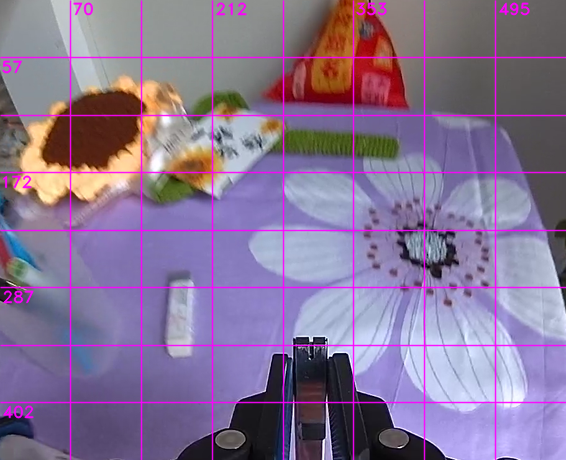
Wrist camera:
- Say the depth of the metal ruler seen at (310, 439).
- about 10.6 cm
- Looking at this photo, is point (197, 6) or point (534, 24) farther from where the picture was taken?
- point (197, 6)
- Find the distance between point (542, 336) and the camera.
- about 21.0 cm
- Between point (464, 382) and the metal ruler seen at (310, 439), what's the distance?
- about 14.1 cm
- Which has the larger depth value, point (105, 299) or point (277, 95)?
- point (277, 95)
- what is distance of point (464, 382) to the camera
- about 20.0 cm
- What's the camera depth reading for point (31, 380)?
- about 23.1 cm
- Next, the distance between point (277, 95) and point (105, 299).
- about 39.6 cm
